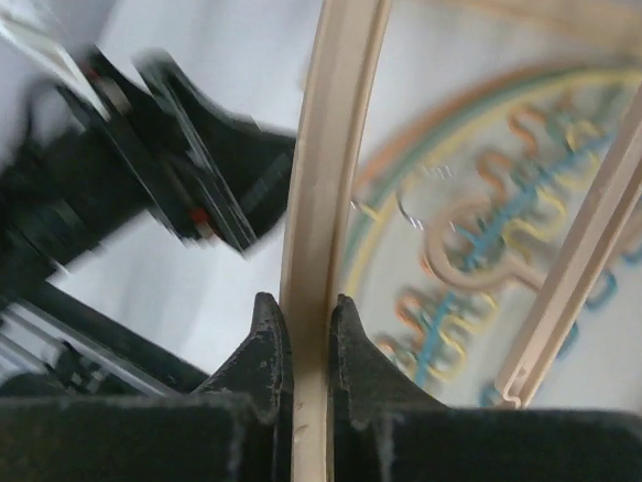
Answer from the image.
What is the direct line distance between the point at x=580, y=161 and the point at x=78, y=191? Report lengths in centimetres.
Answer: I get 36.7 centimetres.
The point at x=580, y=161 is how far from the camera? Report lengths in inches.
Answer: About 15.2 inches from the camera.
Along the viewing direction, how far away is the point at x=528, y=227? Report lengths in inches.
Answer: Around 15.4 inches.
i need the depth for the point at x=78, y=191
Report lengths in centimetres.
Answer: It's 22.7 centimetres away.
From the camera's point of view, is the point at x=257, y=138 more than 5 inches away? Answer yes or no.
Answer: Yes.
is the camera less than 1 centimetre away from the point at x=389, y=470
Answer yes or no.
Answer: No.
